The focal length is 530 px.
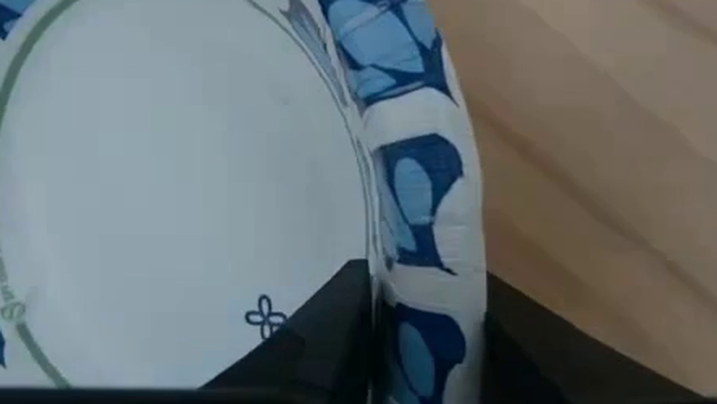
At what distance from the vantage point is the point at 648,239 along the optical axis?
10.8cm

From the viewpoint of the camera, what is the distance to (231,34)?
13.1 cm

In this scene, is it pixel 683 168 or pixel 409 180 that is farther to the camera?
pixel 683 168

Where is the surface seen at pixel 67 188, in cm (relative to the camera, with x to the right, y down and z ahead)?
(-8.8, -0.4, 15.8)

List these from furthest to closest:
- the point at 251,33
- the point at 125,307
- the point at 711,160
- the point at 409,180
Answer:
1. the point at 125,307
2. the point at 251,33
3. the point at 711,160
4. the point at 409,180

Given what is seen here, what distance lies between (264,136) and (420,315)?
0.069 m

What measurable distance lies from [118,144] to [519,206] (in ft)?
0.364

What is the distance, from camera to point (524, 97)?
115 millimetres

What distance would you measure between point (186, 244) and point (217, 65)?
50mm

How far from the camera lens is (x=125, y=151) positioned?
149 mm

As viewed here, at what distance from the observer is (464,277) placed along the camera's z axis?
8.2 centimetres

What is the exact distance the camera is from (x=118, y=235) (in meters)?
0.154

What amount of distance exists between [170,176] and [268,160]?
32mm

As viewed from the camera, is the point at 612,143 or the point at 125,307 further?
the point at 125,307

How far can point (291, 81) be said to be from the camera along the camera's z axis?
0.418 feet

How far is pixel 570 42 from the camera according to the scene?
0.111 m

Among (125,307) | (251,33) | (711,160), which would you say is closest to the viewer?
(711,160)

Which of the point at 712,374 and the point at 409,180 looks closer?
the point at 409,180

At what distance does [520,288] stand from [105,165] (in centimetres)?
11.9

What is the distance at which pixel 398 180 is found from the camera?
0.274 ft

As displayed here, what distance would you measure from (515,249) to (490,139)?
0.026 m

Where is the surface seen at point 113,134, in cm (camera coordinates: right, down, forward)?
(-7.0, -1.9, 14.9)

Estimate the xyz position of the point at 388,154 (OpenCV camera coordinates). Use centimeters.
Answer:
(0.5, -0.8, 8.4)
